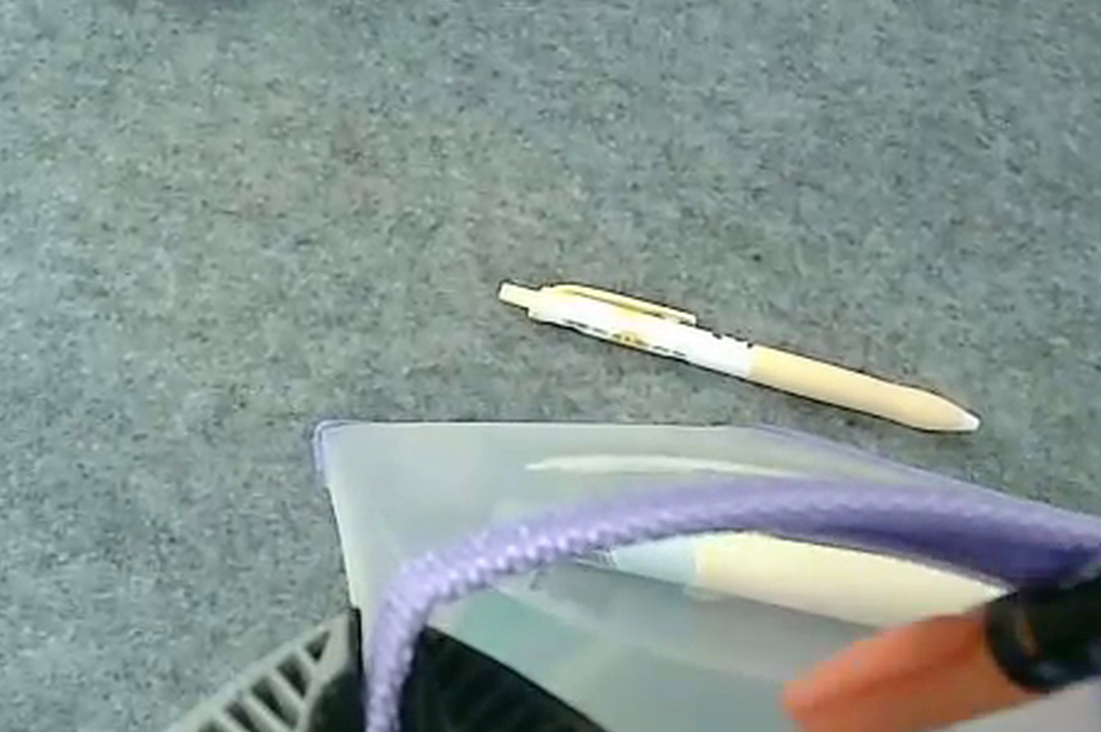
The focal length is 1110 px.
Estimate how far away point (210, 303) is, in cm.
32.8
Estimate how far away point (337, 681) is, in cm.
12.0
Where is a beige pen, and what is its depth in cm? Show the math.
Position in the image: (731, 354)
Endpoints: (501, 285), (976, 422)
Span in pixels = √((976 − 501)² + (422 − 285)²) = 494 px
Real span ≈ 14.5 cm
Distance from the camera = focal length × real span ÷ span in pixels = 1110 × 14.5 ÷ 494 = 32.6 cm
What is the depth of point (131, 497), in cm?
30.1
